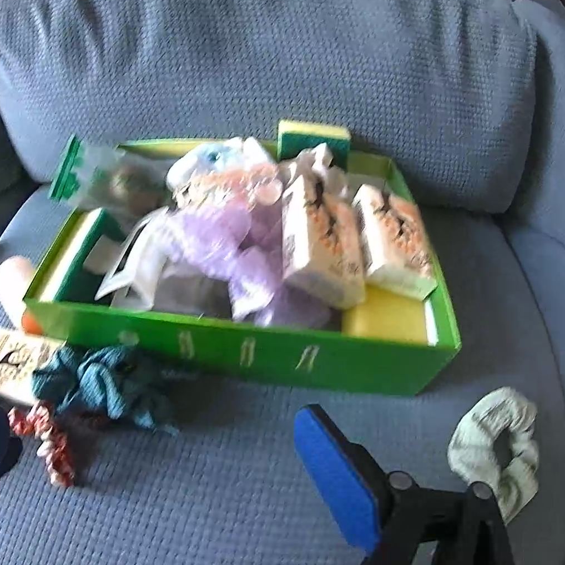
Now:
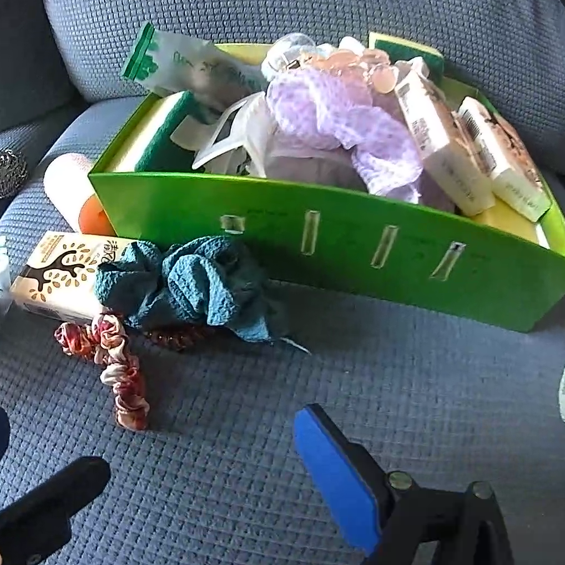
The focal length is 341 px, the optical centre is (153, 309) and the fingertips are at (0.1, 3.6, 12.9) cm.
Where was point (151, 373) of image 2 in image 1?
[77, 445]
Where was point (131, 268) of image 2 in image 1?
[55, 374]
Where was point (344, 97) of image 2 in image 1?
[214, 234]
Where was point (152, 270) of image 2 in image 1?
[70, 374]
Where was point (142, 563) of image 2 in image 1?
out of view
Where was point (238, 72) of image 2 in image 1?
[149, 182]
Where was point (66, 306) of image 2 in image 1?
[14, 396]
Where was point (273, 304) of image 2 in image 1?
[158, 399]
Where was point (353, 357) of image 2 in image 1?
[229, 434]
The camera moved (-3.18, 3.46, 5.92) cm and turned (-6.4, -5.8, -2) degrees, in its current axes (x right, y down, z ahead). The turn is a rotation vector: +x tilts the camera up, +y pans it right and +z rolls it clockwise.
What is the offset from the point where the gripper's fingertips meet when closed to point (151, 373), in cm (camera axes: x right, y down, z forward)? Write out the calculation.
In image 1: (77, 445)
Lens distortion: too large to triangulate
Estimated depth ~ 17.1 cm
Right of the camera = (x - centre x) * depth / focal length = (151 - 153) * 17.1 / 341 = -0.1 cm
Down from the camera = (y - centre y) * depth / focal length = (373 - 309) * 17.1 / 341 = 3.2 cm
From the fingertips = (right, down, depth) - fingertips = (-0.1, 3.2, 17.1) - (0.1, 3.6, 12.9) = (-0.2, -0.4, 4.2) cm
If I closed now, would that point be between the fingertips? no
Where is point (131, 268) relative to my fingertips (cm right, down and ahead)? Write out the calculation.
In image 1: (55, 374)
Lens distortion: small
Without the rotation = (55, 374) rotated by (6.4, 5.8, 2) degrees = (91, 331)
Parallax in y = 331 - 268 = 63 px
Pixels from centre = 331 - 309 = 22 px
Depth = (focal length * move down - pixels from centre * move ahead) / parallax = (341 * 3.46 - 22 * 5.92) / 63 = (1179.86 - 130.24) / 63 = 1049.62 / 63 = 16.7 cm
Right of the camera = (x - centre x) * depth / focal length = (131 - 153) * 16.7 / 341 = -1.1 cm
Down from the camera = (y - centre y) * depth / focal length = (268 - 309) * 16.7 / 341 = -2.0 cm
From the fingertips = (right, down, depth) - fingertips = (-1.1, -2.0, 16.7) - (0.1, 3.6, 12.9) = (-1.2, -5.6, 3.8) cm
If I closed now, would that point be between the fingertips? no
